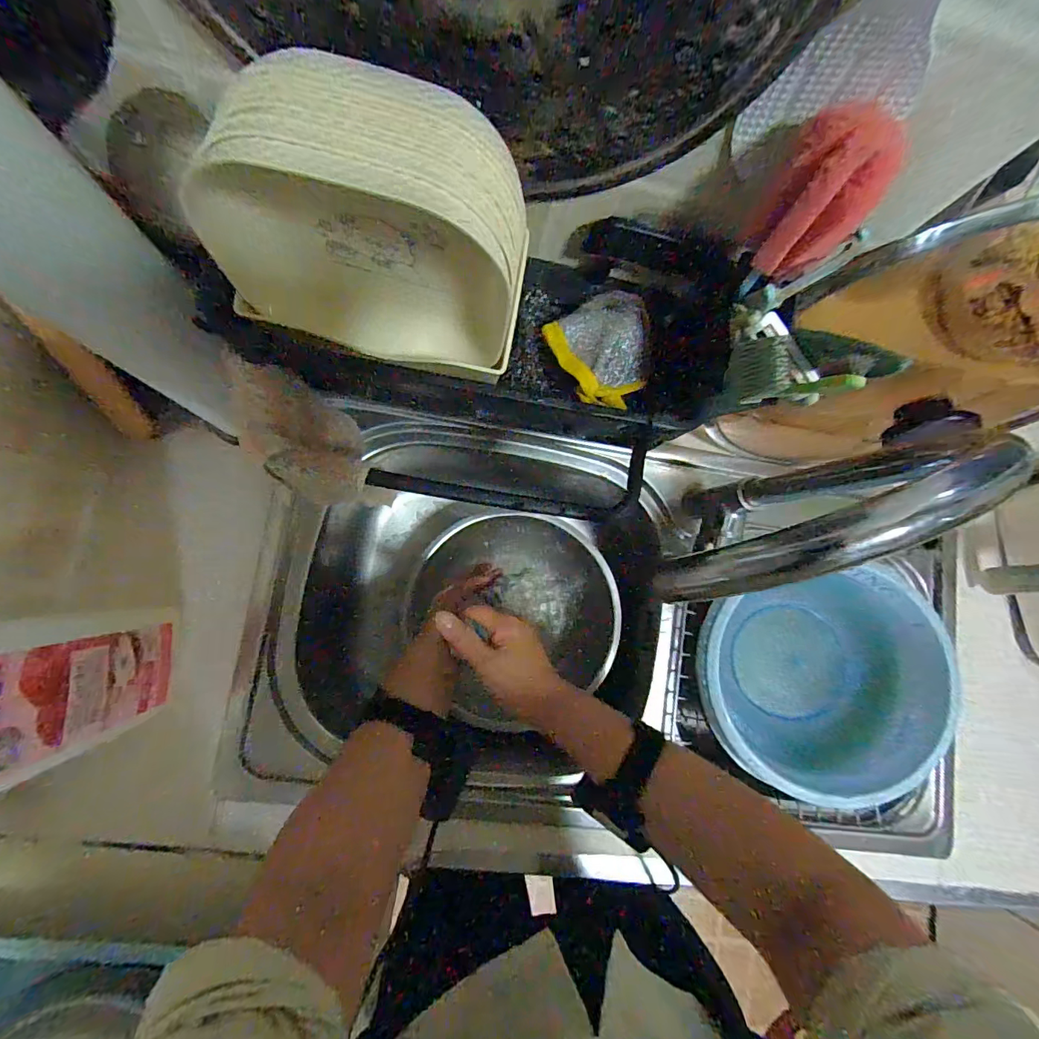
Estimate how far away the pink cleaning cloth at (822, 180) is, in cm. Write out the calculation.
Endpoints: (872, 102), (776, 281)
Physical size: about 9.3 cm
Size in pixels = sqrt((872 - 776)^2 + (281 - 102)^2) = 203 px
Focal length: about 460 px
Distance from the camera = focal length * physical size / size in pixels = 460 * 9.3 / 203 = 21.1 cm
